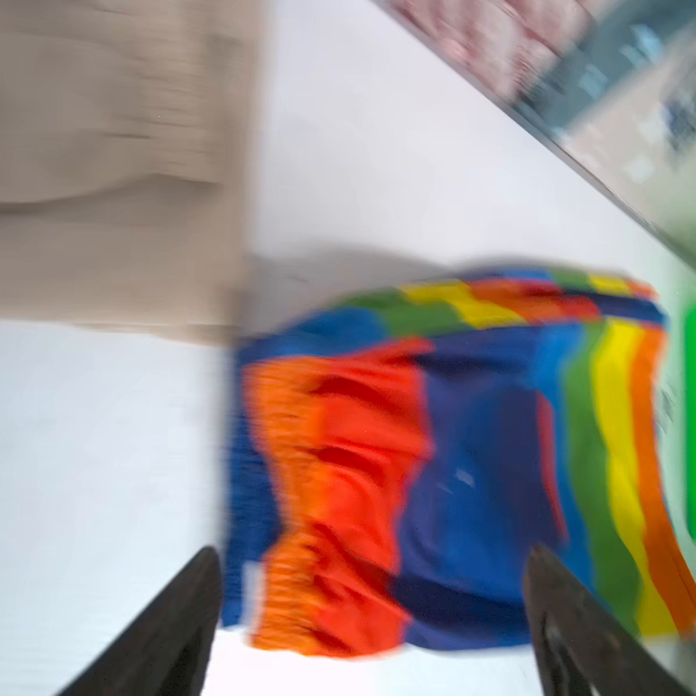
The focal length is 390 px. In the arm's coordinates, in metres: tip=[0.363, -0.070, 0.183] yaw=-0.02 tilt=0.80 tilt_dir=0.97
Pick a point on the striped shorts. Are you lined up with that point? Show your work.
Striped shorts: pixel (478, 451)
Going straight down, the gripper lands at: (237, 482)
Offset right in the picture ≈ 0.166 m
Offset up in the picture ≈ 0.009 m
Picture right, in the arm's axes = (cos(yaw), sin(yaw)) = (cos(-0.02), sin(-0.02)) = (1.000, -0.020)
Picture up, in the arm's axes = (-sin(yaw), cos(yaw)) = (0.020, 1.000)
Move = offset right × picture right + offset up × picture up = 0.166 × (1.000, -0.020) + 0.009 × (0.020, 1.000) = (0.166, 0.006) m
Goal = tip + move = (0.363, -0.070) + (0.166, 0.006) = (0.529, -0.064) m
Length of the move = √(0.166² + 0.006²) = 0.166 m
Lined up (within 0.02 m)? 0.166 ≥ 0.02, so no
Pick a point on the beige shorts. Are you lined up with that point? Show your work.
Beige shorts: pixel (26, 180)
Going straight down, the gripper lands at: (237, 482)
Offset right in the picture ≈ -0.106 m
Offset up in the picture ≈ 0.137 m
Picture right, in the arm's axes = (cos(yaw), sin(yaw)) = (cos(-0.02), sin(-0.02)) = (1.000, -0.020)
Picture up, in the arm's axes = (-sin(yaw), cos(yaw)) = (0.020, 1.000)
Move = offset right × picture right + offset up × picture up = -0.106 × (1.000, -0.020) + 0.137 × (0.020, 1.000) = (-0.103, 0.139) m
Goal = tip + move = (0.363, -0.070) + (-0.103, 0.139) = (0.260, 0.069) m
Length of the move = √((-0.103)² + 0.139²) = 0.173 m
Lined up (within 0.02 m)? 0.173 ≥ 0.02, so no
